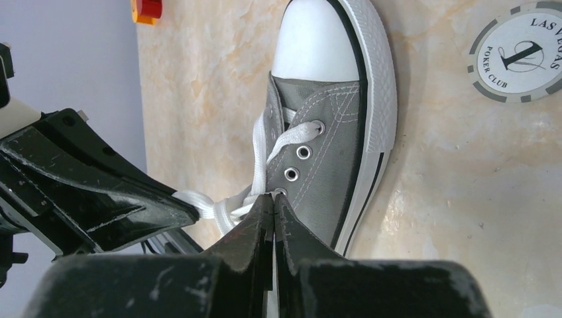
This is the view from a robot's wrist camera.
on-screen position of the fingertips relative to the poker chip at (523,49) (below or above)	below
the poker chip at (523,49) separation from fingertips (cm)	12.9
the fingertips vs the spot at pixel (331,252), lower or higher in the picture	higher
